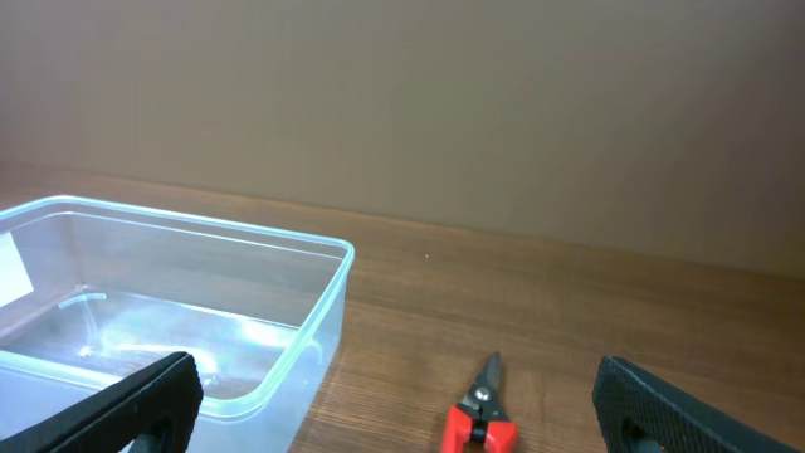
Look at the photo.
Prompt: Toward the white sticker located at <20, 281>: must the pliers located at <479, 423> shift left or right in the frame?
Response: left

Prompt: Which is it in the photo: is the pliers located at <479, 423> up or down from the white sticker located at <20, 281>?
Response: down

